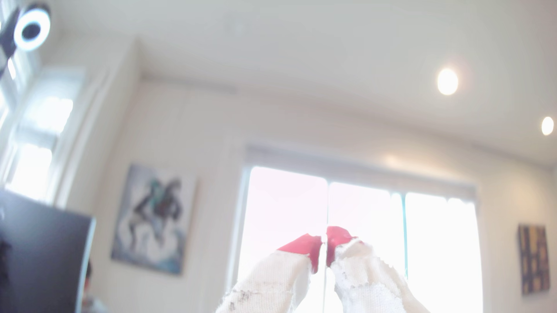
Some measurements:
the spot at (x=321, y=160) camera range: 1.84 m
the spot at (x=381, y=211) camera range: 1.79 m
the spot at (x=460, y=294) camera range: 1.65 m
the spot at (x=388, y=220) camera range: 1.78 m
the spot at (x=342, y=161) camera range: 1.85 m
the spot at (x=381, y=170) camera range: 1.86 m
